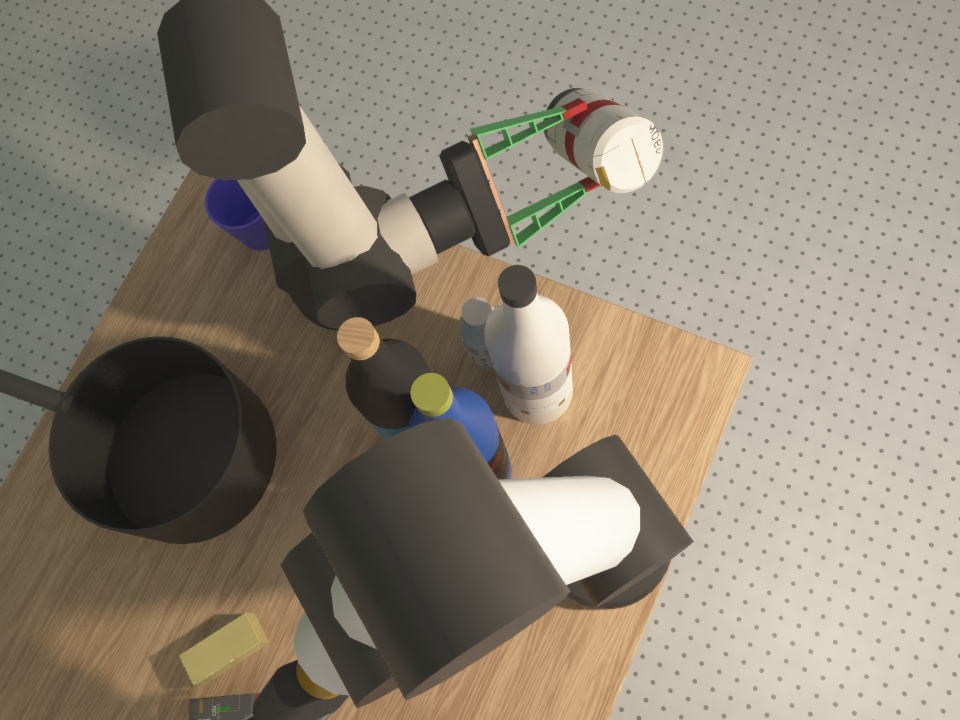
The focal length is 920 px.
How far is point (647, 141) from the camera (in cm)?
86.7
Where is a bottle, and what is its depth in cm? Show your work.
Position in the image: (529, 349)
Edges: (490, 355), (568, 332)
Apparent size = √((568 − 490)² + (355 − 332)²) = 81 px
Real size ≈ 7.1 cm
Depth = focal length × real size / apparent size = 920 × 7.1 / 81 = 80.6 cm
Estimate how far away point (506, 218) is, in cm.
92.2
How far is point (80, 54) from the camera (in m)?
2.01
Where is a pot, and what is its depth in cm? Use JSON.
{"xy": [157, 441], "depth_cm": 103.1}
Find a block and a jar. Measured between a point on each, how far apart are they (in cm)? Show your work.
Block: at (223, 649), depth ≈ 92.7 cm
Jar: at (606, 141), depth ≈ 85.3 cm
Difference across the image ≈ 61.8 cm
Depth difference = 92.7 − 85.3 = 7.4 cm
Distance = √(difference across the image² + depth difference²) = √(61.8² + 7.4²) = 62.2 cm
